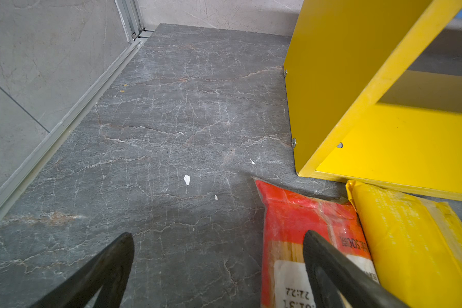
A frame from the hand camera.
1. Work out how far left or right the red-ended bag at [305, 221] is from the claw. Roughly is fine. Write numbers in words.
Right: sixty-three millimetres
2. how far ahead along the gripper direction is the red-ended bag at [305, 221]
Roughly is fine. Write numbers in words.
Twenty-five millimetres
